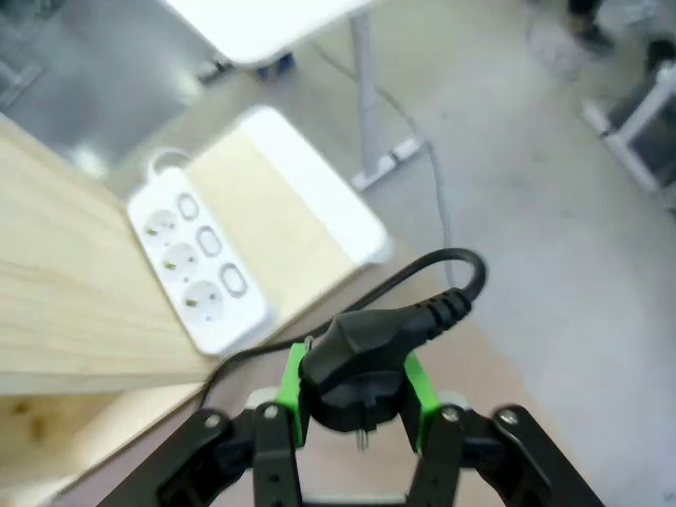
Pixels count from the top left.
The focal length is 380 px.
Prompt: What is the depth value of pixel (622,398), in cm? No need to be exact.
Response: The camera is 109 centimeters from pixel (622,398).

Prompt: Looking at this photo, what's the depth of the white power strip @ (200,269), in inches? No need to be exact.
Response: Roughly 12 inches from the viewpoint.

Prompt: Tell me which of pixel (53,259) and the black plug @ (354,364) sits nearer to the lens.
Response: That's the black plug @ (354,364).

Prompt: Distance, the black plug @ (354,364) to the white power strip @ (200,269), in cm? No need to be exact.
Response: Close to 23 centimeters.

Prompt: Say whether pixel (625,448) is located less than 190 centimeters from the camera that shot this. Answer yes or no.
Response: Yes

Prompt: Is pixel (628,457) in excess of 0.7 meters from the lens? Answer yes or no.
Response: Yes

